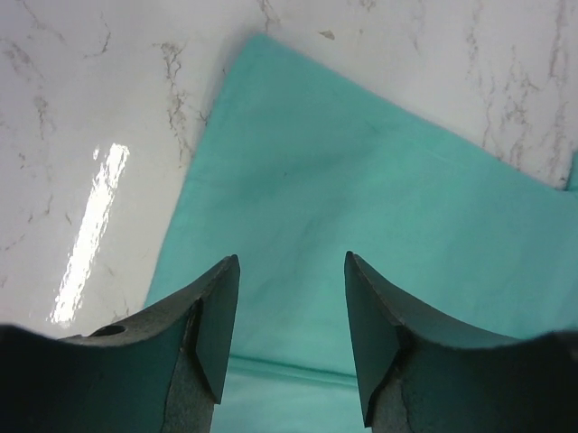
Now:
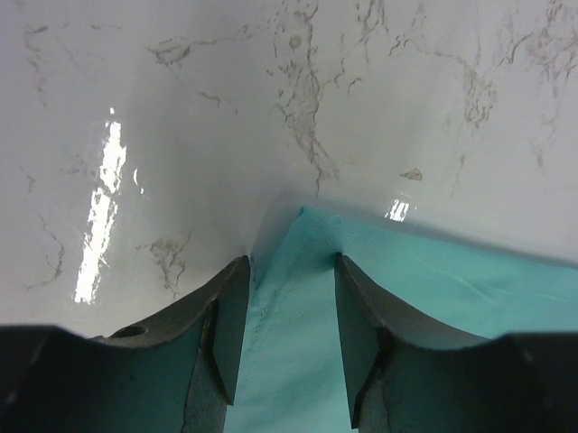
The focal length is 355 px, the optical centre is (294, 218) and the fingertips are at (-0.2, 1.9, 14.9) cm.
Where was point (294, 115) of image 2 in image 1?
out of view
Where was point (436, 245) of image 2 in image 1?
[346, 88]
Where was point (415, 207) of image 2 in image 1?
[330, 57]
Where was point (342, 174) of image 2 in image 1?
[282, 23]
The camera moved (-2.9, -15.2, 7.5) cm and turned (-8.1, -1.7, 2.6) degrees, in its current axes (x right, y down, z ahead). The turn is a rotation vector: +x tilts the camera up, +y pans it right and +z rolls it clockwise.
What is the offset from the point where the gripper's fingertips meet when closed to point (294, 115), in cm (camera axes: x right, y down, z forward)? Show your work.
Same point in image 1: out of view, so can't triangulate
Depth by eye ≈ 13.5 cm
Right of the camera = (x - centre x) * depth / focal length = (294 - 294) * 13.5 / 355 = 0.0 cm
Down from the camera = (y - centre y) * depth / focal length = (115 - 218) * 13.5 / 355 = -3.9 cm
Offset = (right, down, depth) - fingertips = (0.0, -3.9, 13.5) - (-0.2, 1.9, 14.9) = (0.2, -5.8, -1.4) cm
Between the fingers? no
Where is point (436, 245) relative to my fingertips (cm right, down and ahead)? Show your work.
Same point in image 1: (346, 88)
Lens distortion: small
With the camera's turn undone = (346, 88) rotated by (8.1, 1.7, -2.6) degrees = (353, 24)
Disparity in y = 24 - 245 = -221 px
Pixels from centre = 24 - 218 = -194 px
Depth = (focal length * move down - pixels from centre * move ahead) / disparity = (355 * (-15.2) - (-194) * 7.5) / (-221) = (-5396 - (-1455)) / (-221) = -3941 / (-221) = 17.8 cm
Right of the camera = (x - centre x) * depth / focal length = (436 - 294) * 17.8 / 355 = 7.1 cm
Down from the camera = (y - centre y) * depth / focal length = (245 - 218) * 17.8 / 355 = 1.4 cm
Offset = (right, down, depth) - fingertips = (7.1, 1.4, 17.8) - (-0.2, 1.9, 14.9) = (7.3, -0.5, 2.9) cm
Between the fingers? no
